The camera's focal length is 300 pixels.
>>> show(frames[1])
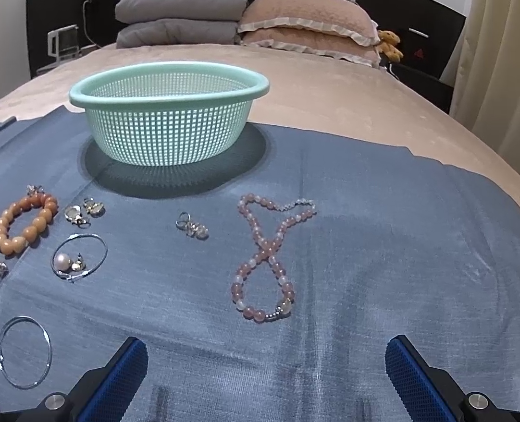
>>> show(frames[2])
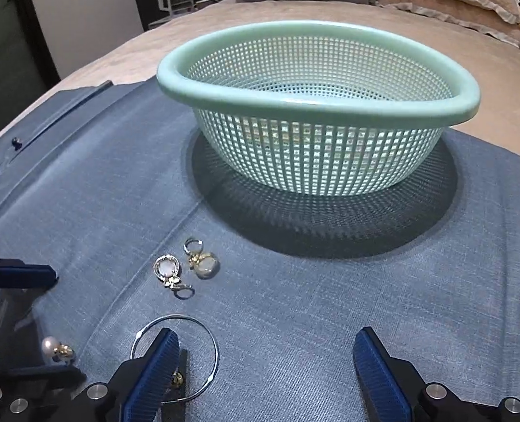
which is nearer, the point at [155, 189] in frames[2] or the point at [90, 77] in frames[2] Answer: The point at [155, 189] in frames[2].
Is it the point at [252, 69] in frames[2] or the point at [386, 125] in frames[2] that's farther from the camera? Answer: The point at [252, 69] in frames[2].
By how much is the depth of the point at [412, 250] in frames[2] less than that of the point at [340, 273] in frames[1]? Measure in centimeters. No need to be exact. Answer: 4 cm.
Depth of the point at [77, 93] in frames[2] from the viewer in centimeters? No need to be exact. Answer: Approx. 44 cm.
